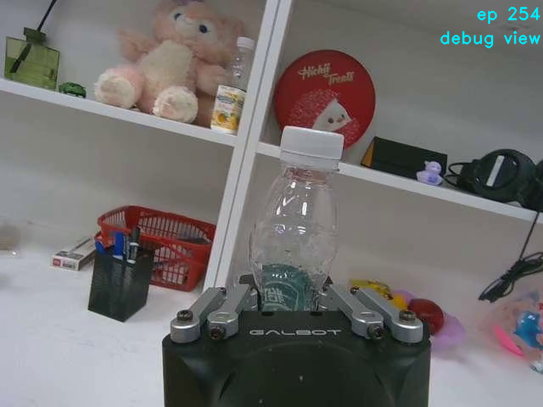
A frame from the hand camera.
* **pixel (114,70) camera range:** 59 centimetres
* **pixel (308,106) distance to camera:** 71 centimetres
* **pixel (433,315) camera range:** 75 centimetres
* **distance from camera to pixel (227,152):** 80 centimetres
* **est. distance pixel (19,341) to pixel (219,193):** 48 centimetres
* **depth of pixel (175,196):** 83 centimetres
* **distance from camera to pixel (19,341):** 47 centimetres
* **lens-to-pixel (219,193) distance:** 83 centimetres
